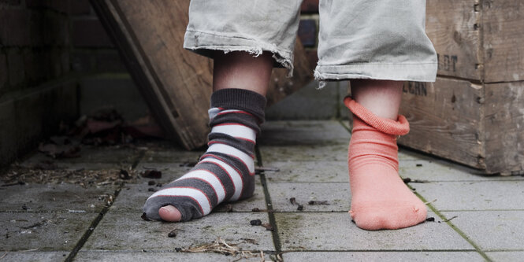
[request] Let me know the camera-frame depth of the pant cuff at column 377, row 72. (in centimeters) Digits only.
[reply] 122
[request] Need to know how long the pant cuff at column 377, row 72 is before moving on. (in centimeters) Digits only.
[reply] 16
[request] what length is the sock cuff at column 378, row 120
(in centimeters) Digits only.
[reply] 10
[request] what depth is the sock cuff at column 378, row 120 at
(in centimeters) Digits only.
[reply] 126
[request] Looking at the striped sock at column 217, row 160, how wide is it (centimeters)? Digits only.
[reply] 8
